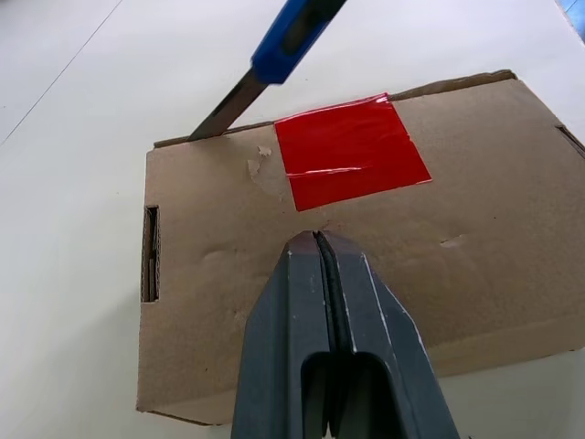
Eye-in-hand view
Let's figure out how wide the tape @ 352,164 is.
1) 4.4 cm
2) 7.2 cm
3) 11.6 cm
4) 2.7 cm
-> 1)
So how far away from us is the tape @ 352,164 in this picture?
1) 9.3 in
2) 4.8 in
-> 2)
